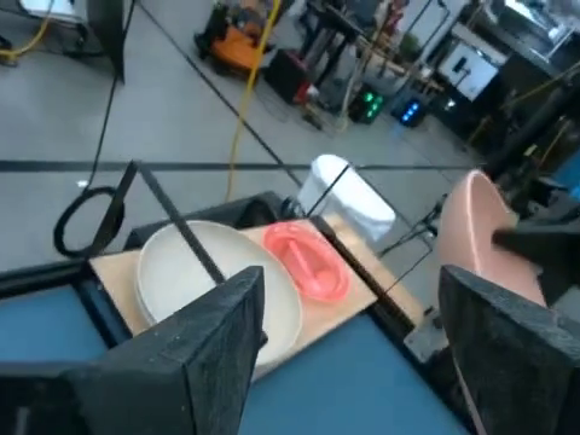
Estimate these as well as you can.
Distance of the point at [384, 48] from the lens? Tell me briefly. Depth: 433 centimeters.
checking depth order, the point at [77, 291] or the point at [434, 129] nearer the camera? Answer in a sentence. The closer one is the point at [77, 291].
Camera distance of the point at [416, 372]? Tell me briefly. Approximately 64 centimeters.
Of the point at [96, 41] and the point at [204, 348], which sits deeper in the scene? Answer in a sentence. I'd go with the point at [96, 41].
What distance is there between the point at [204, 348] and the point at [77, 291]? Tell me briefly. roughly 44 centimeters
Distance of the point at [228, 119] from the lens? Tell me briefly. 314 centimeters, roughly.
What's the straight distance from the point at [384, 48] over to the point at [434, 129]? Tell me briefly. ~111 centimeters
